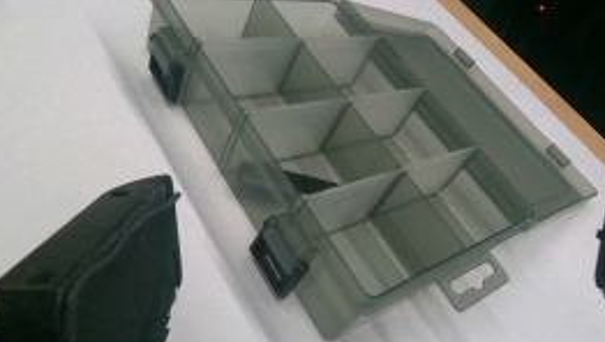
(1) Given 0.2 metres, is the spot at (137, 239) nearer the camera than that? Answer yes or no.
Solution: yes
(2) What's the extra depth of the spot at (287, 135) beyond the spot at (49, 225)? Answer in a sentence.
Solution: That's about 0.053 metres.
(3) how far away is the spot at (137, 239) from the spot at (61, 220)
Answer in a sentence.
Solution: I'd say 0.143 metres.
(4) Would you say the spot at (211, 250) sits under 0.15 metres away from the camera? Answer yes or no.
Solution: no
